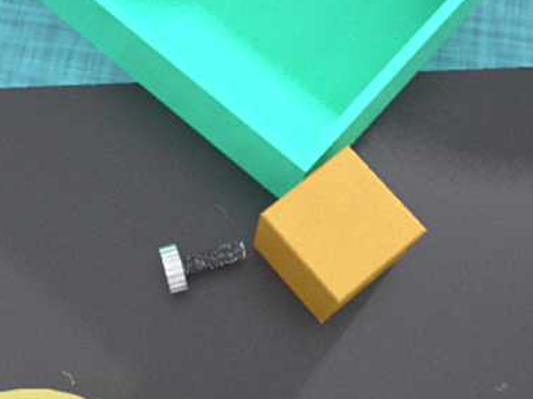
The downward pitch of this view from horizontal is 71 degrees.
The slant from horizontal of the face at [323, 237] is 0 degrees.
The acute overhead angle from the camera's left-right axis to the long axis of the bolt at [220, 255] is 17 degrees.
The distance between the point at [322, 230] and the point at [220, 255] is 5 centimetres.
